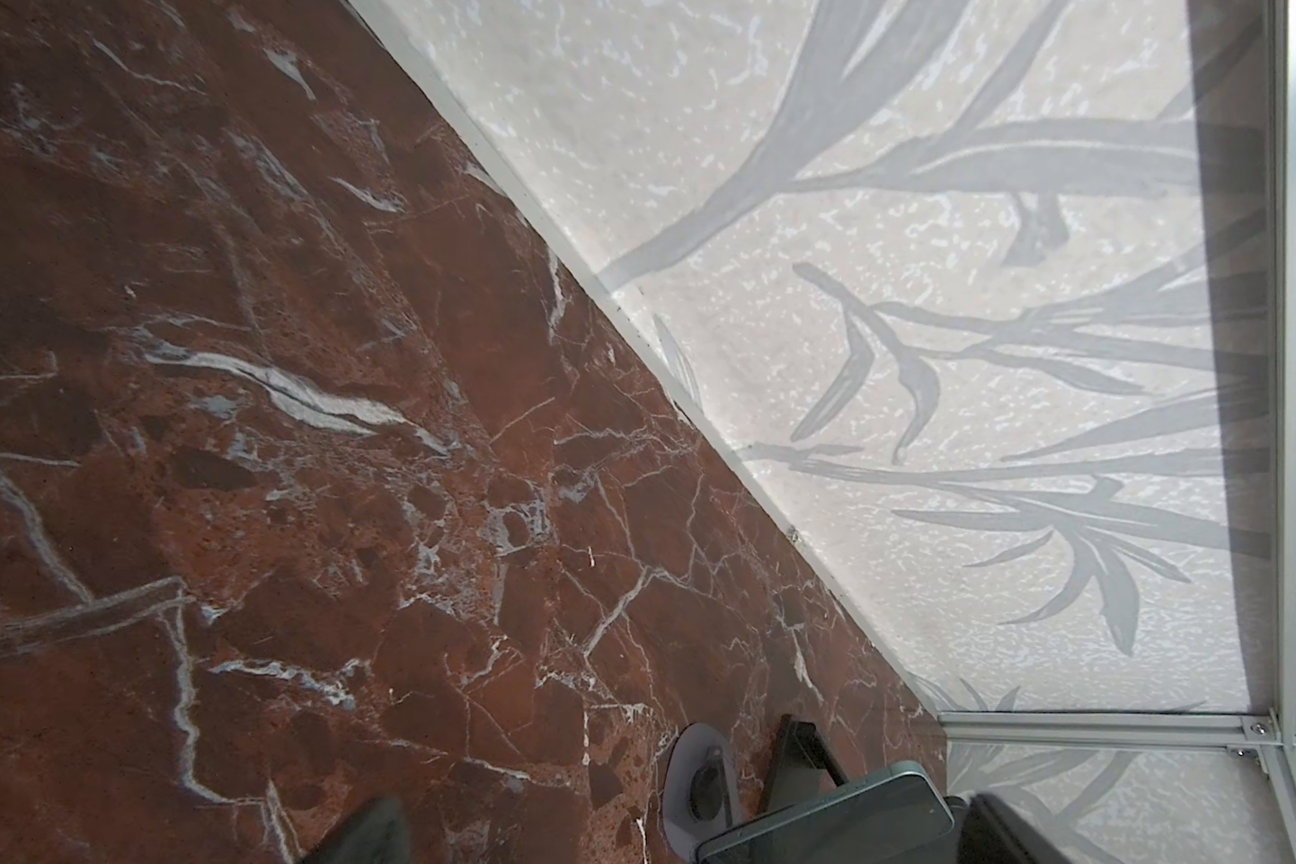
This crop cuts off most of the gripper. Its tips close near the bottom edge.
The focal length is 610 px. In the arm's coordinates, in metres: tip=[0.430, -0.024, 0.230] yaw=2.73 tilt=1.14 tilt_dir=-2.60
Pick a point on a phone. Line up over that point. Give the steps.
Phone: pixel (815, 841)
Where the gripper would land: (196, 781)
Gap right in the image: about 0.290 m
Gap up in the image: about -0.042 m
Image right, in the arm's axes = (cos(yaw), sin(yaw)) = (cos(2.73), sin(2.73)) = (-0.916, 0.400)
Image up, in the arm's axes = (-sin(yaw), cos(yaw)) = (-0.400, -0.916)
Move = gap right * image right + gap up * image up = 0.290 * (-0.916, 0.400) + (-0.042) * (-0.400, -0.916) = (-0.249, 0.154) m
Target = tip + move = (0.430, -0.024) + (-0.249, 0.154) = (0.181, 0.130) m
Length of the move = sqrt((-0.249)^2 + 0.154^2) = 0.293 m
Lined up to begin with (within 0.02 m)? 0.293 >= 0.02, so no
